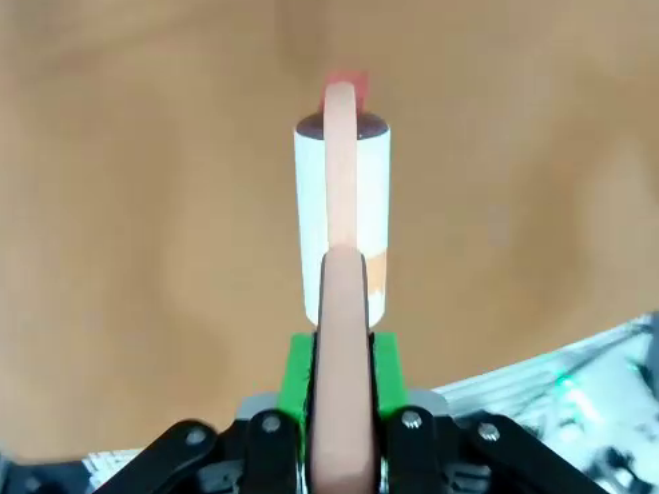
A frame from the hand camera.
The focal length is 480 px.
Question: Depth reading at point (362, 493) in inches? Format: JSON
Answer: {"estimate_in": 4.0}

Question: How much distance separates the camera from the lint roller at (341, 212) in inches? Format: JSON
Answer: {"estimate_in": 6.9}

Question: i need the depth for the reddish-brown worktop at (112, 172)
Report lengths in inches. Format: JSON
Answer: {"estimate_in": 16.2}

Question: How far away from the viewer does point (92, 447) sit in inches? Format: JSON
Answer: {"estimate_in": 21.8}

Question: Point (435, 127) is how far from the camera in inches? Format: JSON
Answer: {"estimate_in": 17.8}

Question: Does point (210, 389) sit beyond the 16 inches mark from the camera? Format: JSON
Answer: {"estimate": true}

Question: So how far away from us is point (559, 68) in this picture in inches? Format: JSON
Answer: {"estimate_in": 17.6}

